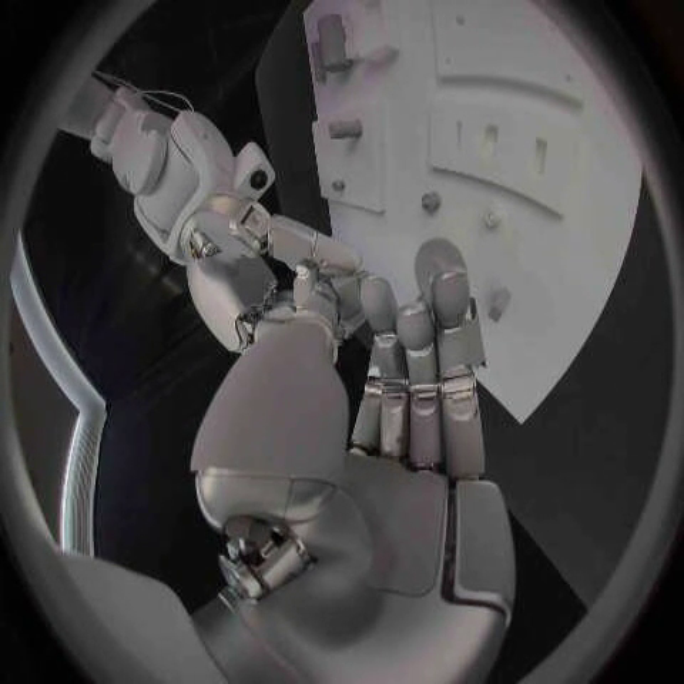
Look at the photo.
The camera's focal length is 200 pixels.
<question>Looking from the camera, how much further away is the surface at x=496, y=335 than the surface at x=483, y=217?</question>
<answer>I'd say 34 mm.</answer>
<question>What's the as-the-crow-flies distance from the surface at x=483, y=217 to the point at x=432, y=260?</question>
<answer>They're about 63 mm apart.</answer>
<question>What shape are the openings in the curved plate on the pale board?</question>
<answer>Narrow rectangular slots</answer>
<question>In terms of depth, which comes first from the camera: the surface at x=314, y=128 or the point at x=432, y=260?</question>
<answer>the point at x=432, y=260</answer>
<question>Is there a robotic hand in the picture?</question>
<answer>Yes, there is.</answer>
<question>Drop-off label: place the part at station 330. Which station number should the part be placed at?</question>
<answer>The part should be placed at station 330.</answer>
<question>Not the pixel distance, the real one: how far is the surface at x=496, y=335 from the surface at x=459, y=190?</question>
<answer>The distance is about 117 mm.</answer>
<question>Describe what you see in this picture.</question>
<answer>Two grey robotic hands reach towards each other beside a pale board with small pegs and slotted pieces on it, against a dark background.</answer>
